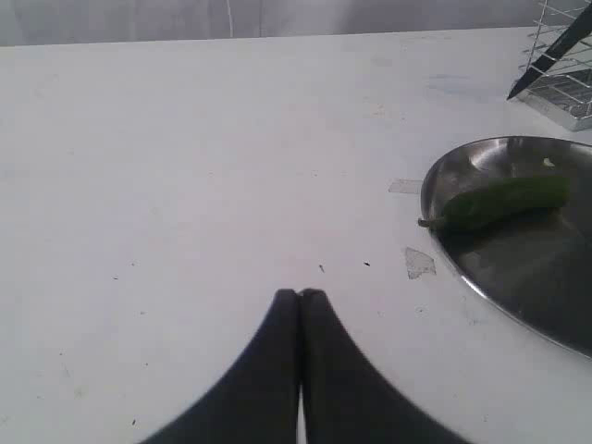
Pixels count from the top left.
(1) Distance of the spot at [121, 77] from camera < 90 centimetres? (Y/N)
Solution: Y
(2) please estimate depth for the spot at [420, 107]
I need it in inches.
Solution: Roughly 20.6 inches.
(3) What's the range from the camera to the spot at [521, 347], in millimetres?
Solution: Around 275 millimetres.
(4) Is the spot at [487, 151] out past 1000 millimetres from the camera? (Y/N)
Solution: N
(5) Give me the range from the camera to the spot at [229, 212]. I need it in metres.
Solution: I'd estimate 0.362 metres.
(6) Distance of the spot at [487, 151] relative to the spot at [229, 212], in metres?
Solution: Close to 0.255 metres.
